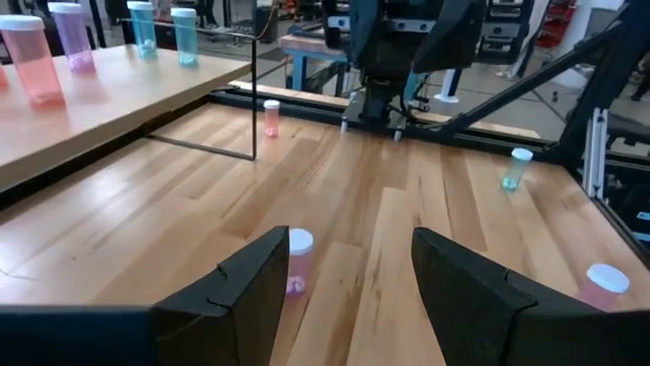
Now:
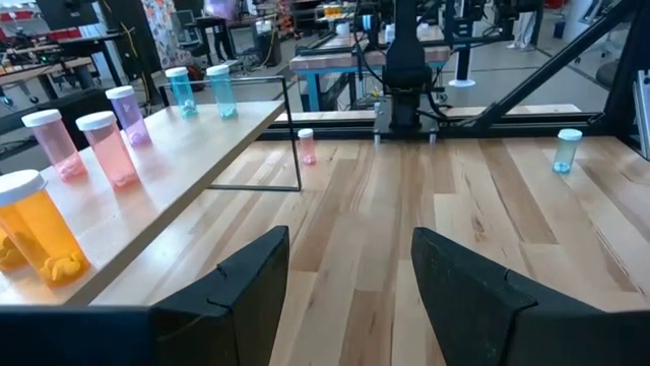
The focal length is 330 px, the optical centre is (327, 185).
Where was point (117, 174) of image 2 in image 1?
[38, 90]
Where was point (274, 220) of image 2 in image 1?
[219, 182]
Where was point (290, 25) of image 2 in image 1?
[292, 6]
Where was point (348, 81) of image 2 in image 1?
[337, 73]
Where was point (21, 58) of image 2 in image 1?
out of view
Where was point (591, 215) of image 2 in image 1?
[524, 231]
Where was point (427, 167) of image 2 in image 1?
[385, 161]
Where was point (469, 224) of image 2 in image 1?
[410, 220]
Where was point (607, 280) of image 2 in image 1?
hidden
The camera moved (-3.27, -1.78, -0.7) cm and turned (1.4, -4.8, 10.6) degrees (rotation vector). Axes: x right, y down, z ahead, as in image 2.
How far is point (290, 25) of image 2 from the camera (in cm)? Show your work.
Match in image 1: (292, 6)
Lens distortion: small
Corrected for the turn = (292, 6) rotated by (-1.4, 4.8, -10.6) degrees = (289, 25)
Shift in x = 289 − 290 = -1 px, too small to triangulate
Depth by eye ≈ 521.4 cm
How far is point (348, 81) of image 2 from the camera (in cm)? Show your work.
Match in image 1: (337, 73)
Lens distortion: small
Corrected for the turn = (337, 73) rotated by (-1.4, 4.8, -10.6) degrees = (344, 79)
Shift in x = 344 − 348 = -4 px, too small to triangulate
Depth by eye ≈ 256.9 cm
